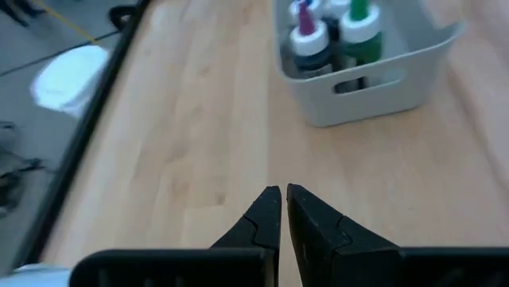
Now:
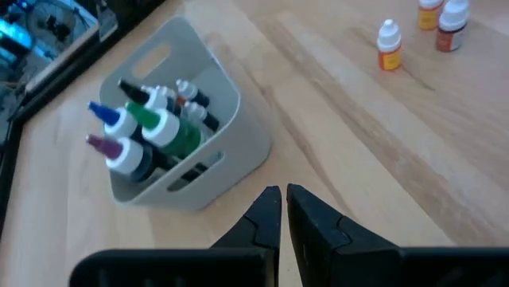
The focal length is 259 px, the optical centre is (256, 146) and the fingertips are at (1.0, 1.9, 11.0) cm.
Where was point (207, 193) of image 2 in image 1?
[349, 112]
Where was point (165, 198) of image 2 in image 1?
[322, 94]
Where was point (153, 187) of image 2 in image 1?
[318, 79]
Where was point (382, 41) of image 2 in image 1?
out of view
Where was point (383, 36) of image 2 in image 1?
out of view
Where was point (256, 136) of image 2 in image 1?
[434, 76]
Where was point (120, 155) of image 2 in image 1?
[312, 34]
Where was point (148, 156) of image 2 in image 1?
[329, 48]
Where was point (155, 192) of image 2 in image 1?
[320, 84]
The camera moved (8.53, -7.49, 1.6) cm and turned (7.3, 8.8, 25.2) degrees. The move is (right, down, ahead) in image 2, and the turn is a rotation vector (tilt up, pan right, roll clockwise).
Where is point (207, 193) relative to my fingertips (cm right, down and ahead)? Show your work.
Match in image 1: (349, 112)
Lens distortion: small
Corrected for the turn = (349, 112) rotated by (-7.3, -8.8, -25.2) degrees = (291, 119)
Parallax in x = 291 - 207 = 84 px
Pixels from centre = 291 - 256 = 35 px
Depth = (focal length * move right - pixels from centre * move ahead) / parallax = (259 * 8.53 - 35 * 1.6) / 84 = (2209.27 - 56) / 84 = 2153.27 / 84 = 25.6 cm
Right of the camera = (x - centre x) * depth / focal length = (207 - 256) * 25.6 / 259 = -4.8 cm
Down from the camera = (y - centre y) * depth / focal length = (193 - 146) * 25.6 / 259 = 4.6 cm
Offset = (right, down, depth) - fingertips = (-4.8, 4.6, 25.6) - (1.0, 1.9, 11.0) = (-5.8, 2.7, 14.6) cm
Is that point where the fingertips would close? no
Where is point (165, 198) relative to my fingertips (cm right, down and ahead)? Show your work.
Match in image 1: (322, 94)
Lens distortion: small
Corrected for the turn = (322, 94) rotated by (-7.3, -8.8, -25.2) degrees = (261, 114)
Parallax in x = 261 - 165 = 96 px
Pixels from centre = 261 - 256 = 5 px
Depth = (focal length * move right - pixels from centre * move ahead) / parallax = (259 * 8.53 - 5 * 1.6) / 96 = (2209.27 - 8) / 96 = 2201.27 / 96 = 22.9 cm
Right of the camera ~ -8.2 cm
Down from the camera ~ 4.6 cm
Offset = (right, down, depth) - fingertips = (-8.2, 4.6, 22.9) - (1.0, 1.9, 11.0) = (-9.2, 2.7, 11.9) cm
Is that point where the fingertips would close? no
